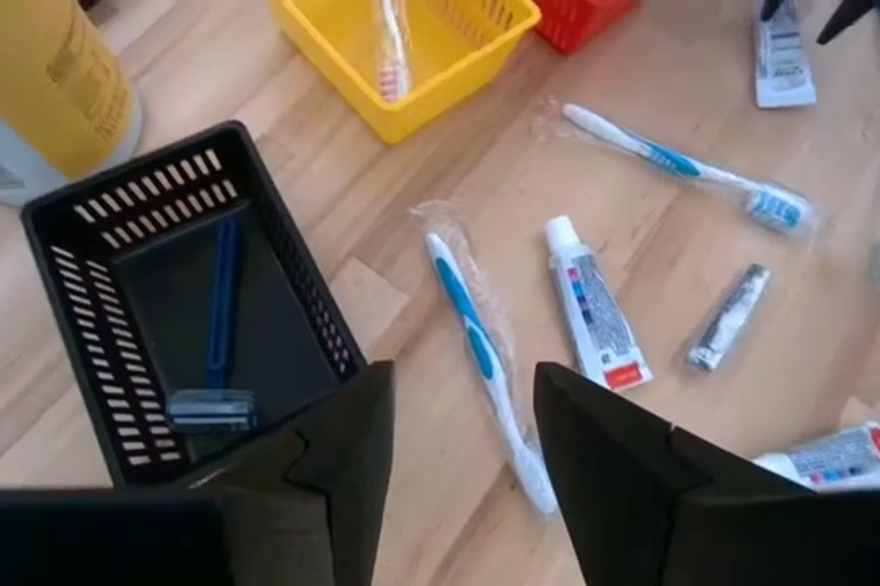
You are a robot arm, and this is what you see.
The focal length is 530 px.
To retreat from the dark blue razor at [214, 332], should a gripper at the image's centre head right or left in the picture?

right

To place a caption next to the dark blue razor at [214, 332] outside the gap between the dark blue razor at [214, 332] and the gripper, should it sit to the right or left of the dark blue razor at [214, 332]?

left

